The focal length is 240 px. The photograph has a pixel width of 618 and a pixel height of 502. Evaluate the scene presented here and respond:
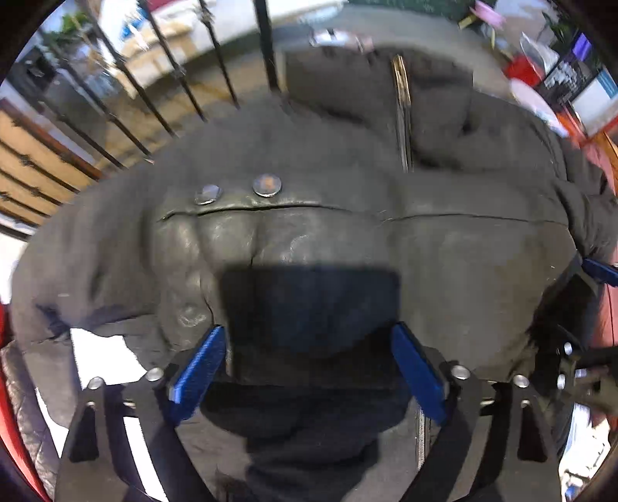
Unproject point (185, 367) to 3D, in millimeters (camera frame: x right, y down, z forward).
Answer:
(-48, 43, 78)

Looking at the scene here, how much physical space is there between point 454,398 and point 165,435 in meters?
0.092

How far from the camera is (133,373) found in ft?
0.524

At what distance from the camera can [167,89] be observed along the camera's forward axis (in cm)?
79.9

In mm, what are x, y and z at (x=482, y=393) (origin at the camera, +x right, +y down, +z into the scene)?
(62, 48, 56)

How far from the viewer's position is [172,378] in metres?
0.070

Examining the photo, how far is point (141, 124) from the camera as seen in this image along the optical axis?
32.56 inches

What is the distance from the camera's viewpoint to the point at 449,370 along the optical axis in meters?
0.072

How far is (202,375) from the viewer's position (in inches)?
3.35

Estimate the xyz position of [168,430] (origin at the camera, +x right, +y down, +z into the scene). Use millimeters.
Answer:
(-41, 50, 47)

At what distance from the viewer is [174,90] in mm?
843

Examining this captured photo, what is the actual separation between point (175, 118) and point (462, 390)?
1.200 meters

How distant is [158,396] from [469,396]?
10.6cm

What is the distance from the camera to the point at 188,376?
74mm

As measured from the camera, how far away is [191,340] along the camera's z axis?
4.74 inches
